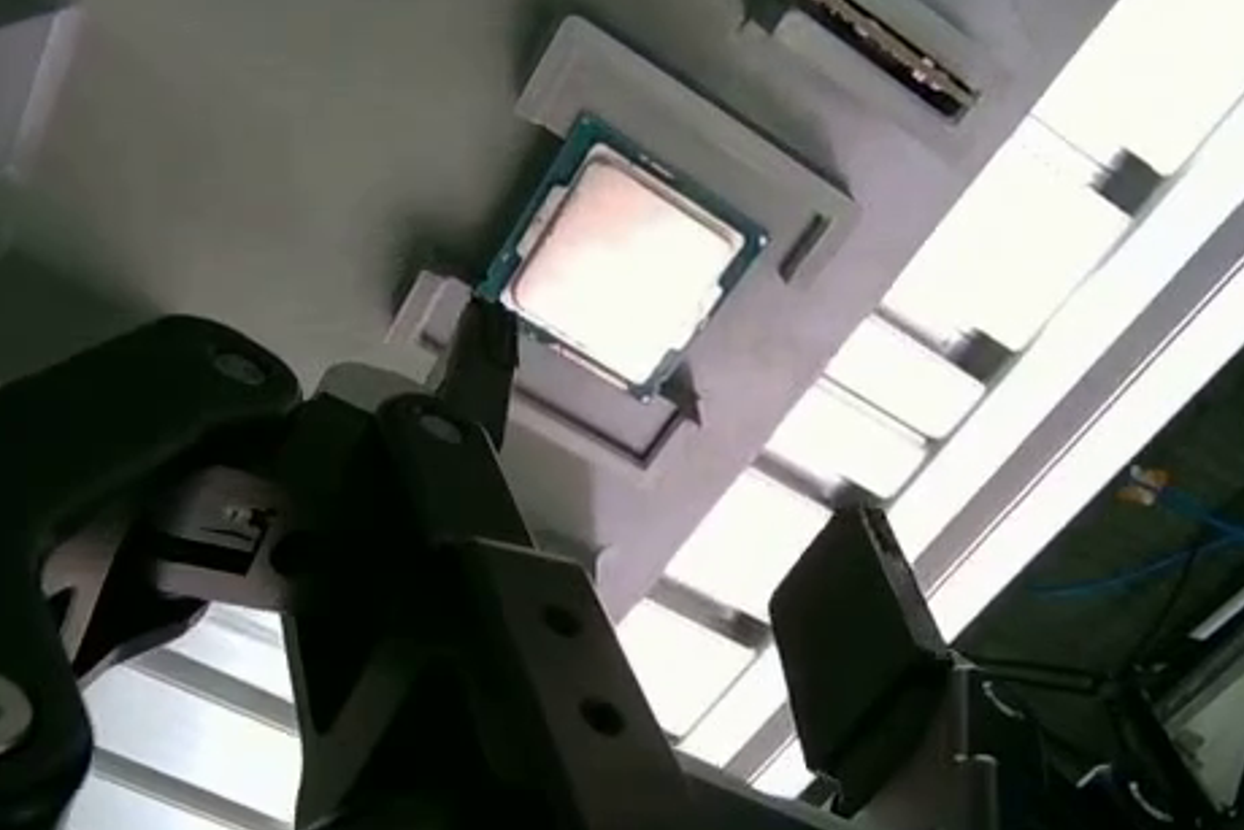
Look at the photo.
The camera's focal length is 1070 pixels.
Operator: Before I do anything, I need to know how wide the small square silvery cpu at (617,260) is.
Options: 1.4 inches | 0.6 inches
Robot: 1.4 inches
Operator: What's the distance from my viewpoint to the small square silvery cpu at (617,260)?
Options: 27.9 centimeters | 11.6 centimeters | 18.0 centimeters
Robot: 18.0 centimeters
